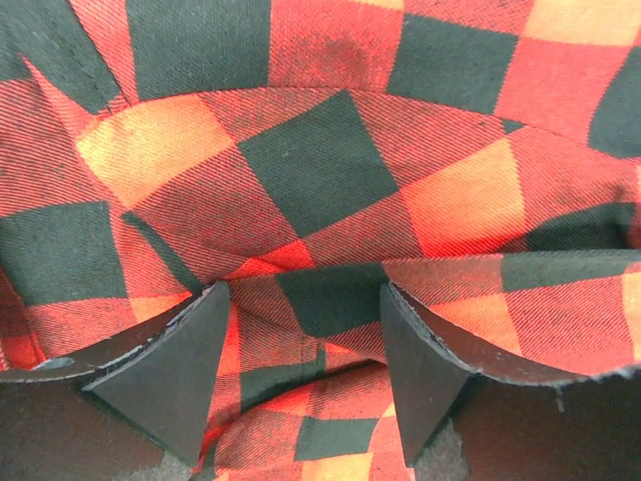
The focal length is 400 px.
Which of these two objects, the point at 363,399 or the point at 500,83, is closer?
the point at 500,83

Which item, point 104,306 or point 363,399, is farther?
point 363,399

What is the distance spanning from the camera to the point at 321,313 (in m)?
0.15

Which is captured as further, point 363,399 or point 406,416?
point 363,399

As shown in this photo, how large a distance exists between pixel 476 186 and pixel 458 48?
4.6cm

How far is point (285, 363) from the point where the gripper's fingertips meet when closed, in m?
0.04

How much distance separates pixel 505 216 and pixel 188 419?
12.4 cm

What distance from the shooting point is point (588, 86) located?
0.425 ft

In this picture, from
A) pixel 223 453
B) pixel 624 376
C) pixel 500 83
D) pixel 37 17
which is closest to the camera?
pixel 624 376

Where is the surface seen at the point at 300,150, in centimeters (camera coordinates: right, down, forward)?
(-0.6, -3.0, 12.8)

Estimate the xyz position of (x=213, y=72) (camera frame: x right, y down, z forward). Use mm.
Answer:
(-30, -50, 114)

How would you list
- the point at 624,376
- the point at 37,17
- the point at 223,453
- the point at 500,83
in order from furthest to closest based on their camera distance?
the point at 223,453 > the point at 500,83 > the point at 37,17 > the point at 624,376

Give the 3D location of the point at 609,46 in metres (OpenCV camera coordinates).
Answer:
(0.092, -0.062, 0.123)

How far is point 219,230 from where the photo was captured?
5.28 inches

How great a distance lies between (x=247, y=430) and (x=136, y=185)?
108 millimetres

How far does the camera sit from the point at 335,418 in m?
0.17

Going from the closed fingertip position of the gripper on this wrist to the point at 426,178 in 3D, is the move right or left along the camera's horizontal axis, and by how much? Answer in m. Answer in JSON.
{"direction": "right", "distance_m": 0.042}

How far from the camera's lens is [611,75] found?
0.13m

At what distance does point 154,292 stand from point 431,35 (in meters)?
0.12

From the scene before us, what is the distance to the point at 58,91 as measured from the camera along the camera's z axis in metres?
0.11

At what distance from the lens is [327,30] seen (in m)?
0.11

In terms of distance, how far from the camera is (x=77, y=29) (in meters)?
0.10

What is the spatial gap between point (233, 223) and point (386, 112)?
0.06 metres

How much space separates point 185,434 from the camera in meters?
0.10

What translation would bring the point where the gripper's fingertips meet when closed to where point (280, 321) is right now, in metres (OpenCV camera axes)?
(-0.009, 0.012, 0.001)

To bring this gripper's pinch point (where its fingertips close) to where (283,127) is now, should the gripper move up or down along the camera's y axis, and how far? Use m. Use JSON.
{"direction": "up", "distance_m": 0.054}

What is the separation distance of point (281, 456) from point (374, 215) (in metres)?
0.11
